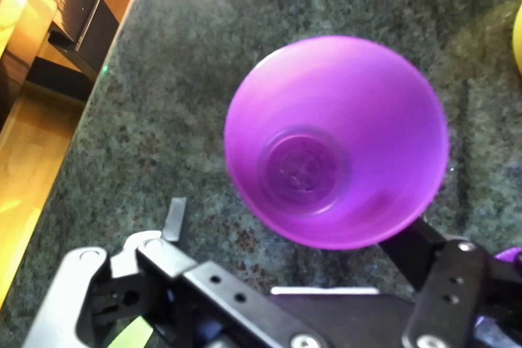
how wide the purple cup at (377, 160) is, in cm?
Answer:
7.6 centimeters
